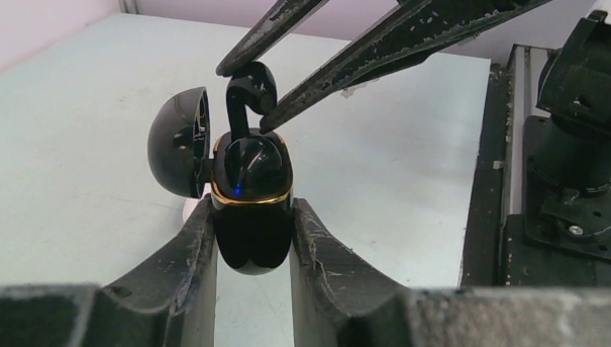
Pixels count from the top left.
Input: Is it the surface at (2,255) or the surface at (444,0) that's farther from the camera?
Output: the surface at (2,255)
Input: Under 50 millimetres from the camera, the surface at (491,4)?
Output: no
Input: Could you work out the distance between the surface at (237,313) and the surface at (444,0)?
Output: 276 millimetres
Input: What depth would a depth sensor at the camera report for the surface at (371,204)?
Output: 419 millimetres
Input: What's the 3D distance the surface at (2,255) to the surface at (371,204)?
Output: 339 millimetres
